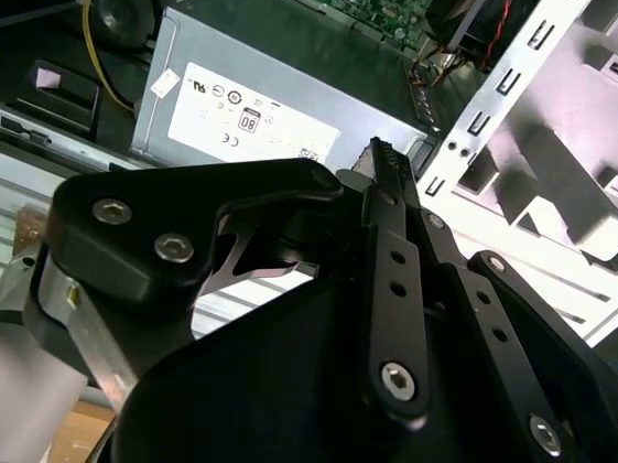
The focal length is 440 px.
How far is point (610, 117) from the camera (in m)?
0.363
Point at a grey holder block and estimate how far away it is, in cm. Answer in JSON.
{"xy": [600, 230], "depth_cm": 25.6}
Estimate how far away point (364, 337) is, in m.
0.070
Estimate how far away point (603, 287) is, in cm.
47.3
